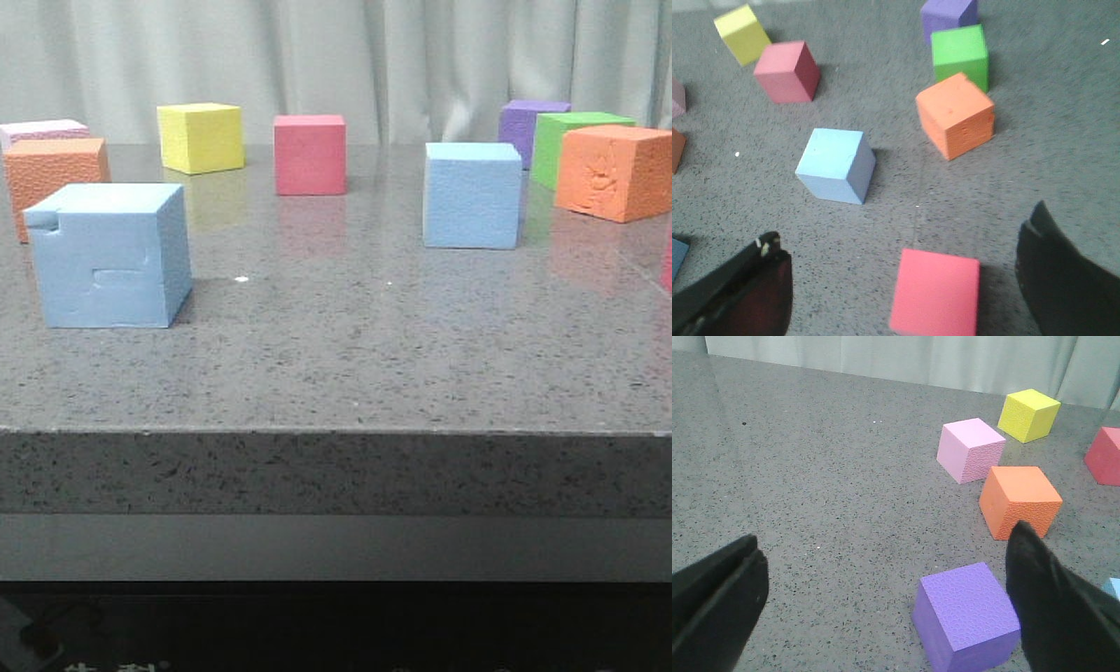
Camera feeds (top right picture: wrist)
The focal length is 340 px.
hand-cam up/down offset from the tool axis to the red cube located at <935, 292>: 11.7 centimeters down.
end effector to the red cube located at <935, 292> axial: 11.5 centimeters.
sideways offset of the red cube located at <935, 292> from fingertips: 2.9 centimeters to the right.
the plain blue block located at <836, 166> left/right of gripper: Left.
